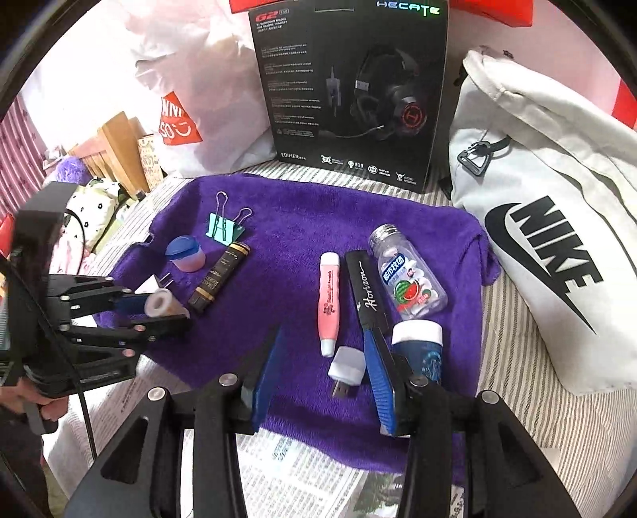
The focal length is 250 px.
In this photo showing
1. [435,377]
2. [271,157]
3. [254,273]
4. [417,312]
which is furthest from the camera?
[271,157]

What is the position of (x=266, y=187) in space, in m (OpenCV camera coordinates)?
(-0.063, -0.092, 0.252)

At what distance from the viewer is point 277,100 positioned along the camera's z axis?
0.246m

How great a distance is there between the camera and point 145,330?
0.138 meters

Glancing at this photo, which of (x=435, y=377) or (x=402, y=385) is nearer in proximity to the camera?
(x=402, y=385)

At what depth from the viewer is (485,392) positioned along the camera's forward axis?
0.064 m

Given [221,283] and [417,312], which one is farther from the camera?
[221,283]

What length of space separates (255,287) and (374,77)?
0.234 m

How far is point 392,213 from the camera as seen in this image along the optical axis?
0.717ft

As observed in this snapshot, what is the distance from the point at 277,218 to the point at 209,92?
0.587 ft

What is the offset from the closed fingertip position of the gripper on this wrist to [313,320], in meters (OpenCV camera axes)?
(-0.009, 0.002, 0.062)

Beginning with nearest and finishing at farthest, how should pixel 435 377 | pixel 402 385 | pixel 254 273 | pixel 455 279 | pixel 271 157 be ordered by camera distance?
pixel 402 385 < pixel 435 377 < pixel 455 279 < pixel 254 273 < pixel 271 157

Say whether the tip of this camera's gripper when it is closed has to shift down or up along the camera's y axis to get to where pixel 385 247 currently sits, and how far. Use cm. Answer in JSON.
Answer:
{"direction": "up", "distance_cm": 5.5}

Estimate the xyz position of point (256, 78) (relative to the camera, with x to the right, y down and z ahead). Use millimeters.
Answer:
(-86, -248, 235)

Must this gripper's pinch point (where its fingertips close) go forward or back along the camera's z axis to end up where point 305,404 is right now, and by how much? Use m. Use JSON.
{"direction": "forward", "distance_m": 0.025}

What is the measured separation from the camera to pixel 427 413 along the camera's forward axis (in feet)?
0.198

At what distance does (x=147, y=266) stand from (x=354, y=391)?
24.5 centimetres

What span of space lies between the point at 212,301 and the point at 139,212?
10.67 inches

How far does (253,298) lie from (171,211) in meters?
0.158

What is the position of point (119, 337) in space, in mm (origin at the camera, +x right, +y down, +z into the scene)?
(-136, 44, 116)

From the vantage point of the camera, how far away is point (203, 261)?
0.749ft

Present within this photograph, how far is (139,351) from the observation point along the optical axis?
0.124 m

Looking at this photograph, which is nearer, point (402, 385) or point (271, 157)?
point (402, 385)

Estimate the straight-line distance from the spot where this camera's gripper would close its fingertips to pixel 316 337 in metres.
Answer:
0.056

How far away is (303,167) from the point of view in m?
0.323

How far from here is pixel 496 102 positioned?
0.397ft

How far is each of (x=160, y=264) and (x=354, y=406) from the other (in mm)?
246
